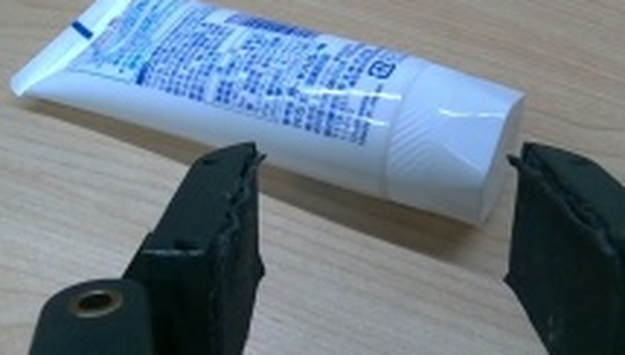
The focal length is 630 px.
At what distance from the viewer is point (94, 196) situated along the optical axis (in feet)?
0.63

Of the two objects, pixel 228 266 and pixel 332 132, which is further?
pixel 332 132

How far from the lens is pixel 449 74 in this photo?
0.523 feet

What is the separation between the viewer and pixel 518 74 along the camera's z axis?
0.676 ft

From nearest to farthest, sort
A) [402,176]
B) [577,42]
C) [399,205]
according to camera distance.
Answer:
[402,176] < [399,205] < [577,42]

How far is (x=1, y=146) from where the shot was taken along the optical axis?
0.20 meters

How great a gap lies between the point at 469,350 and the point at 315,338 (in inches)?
1.51

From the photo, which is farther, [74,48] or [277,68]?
[74,48]

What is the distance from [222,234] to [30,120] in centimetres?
15.5

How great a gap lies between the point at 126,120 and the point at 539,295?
5.58 inches

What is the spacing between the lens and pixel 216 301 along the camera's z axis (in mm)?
76

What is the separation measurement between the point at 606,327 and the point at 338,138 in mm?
97

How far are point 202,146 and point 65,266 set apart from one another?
0.05 meters

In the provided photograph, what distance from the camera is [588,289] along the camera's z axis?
0.251ft

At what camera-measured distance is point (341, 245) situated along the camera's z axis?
176mm

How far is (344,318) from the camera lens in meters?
0.16

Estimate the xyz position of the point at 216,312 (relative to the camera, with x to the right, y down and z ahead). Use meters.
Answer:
(-0.011, 0.016, 0.077)

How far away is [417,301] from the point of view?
0.17 m

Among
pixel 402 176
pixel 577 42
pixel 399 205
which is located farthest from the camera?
pixel 577 42

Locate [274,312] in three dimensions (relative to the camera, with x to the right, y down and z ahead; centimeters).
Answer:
(-1.0, 3.5, 16.6)

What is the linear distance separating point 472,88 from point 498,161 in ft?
0.06

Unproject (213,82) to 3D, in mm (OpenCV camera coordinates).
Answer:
(-27, -26, 175)

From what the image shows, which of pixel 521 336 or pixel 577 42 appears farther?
pixel 577 42
